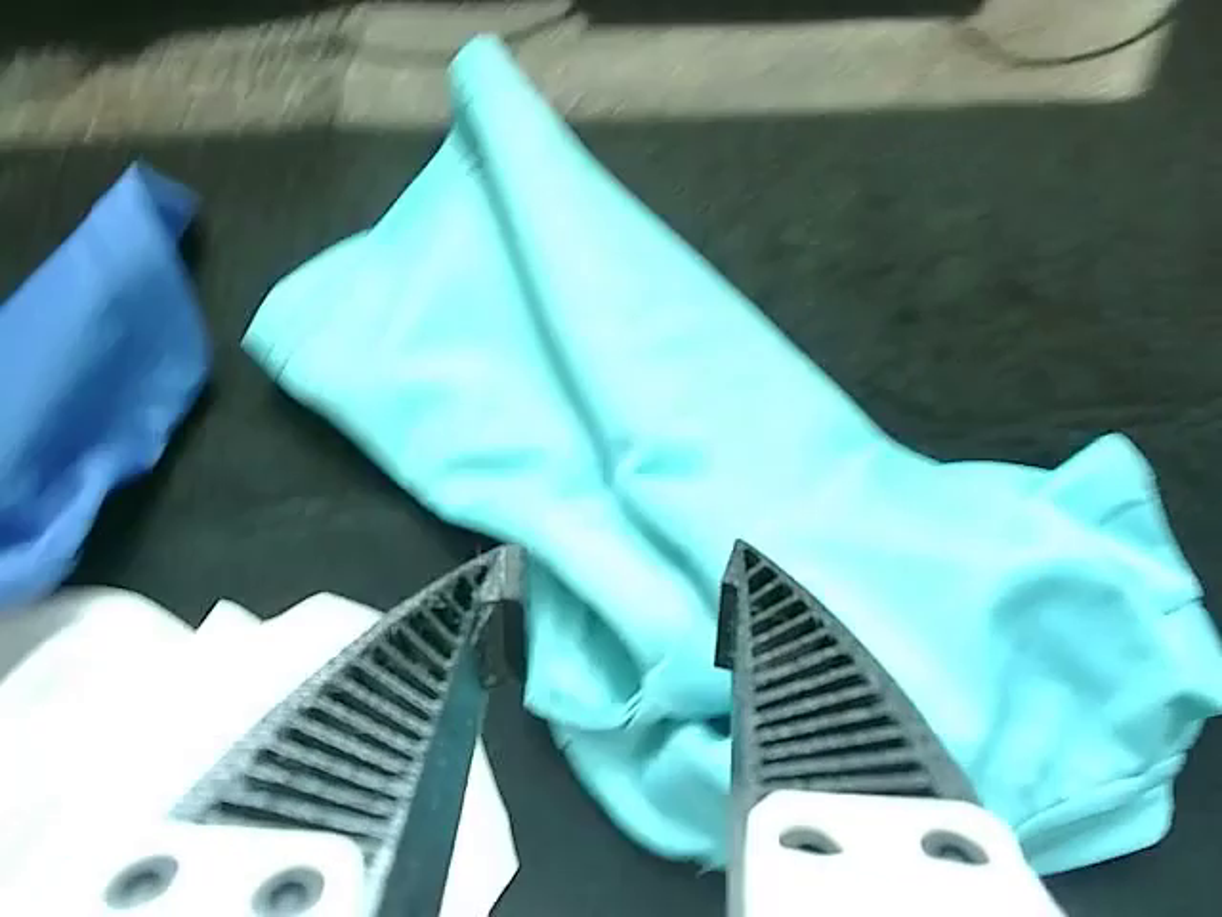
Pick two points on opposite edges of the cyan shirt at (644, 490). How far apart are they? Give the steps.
True size ≈ 34.2 cm
Edges: (296, 269), (1169, 822)
Size in the image = √((1169 − 296)² + (822 − 269)²) = 1033 px
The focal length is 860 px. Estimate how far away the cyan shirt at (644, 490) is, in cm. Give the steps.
Distance = focal length × true size ÷ size in the image = 860 × 34.2 ÷ 1033 = 28.5 cm
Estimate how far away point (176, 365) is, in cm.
30.7
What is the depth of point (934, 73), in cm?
36.9
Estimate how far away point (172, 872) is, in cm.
7.2
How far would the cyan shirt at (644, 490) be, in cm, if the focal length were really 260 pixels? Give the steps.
Distance = focal length × true size ÷ size in the image = 260 × 34.2 ÷ 1033 = 8.6 cm
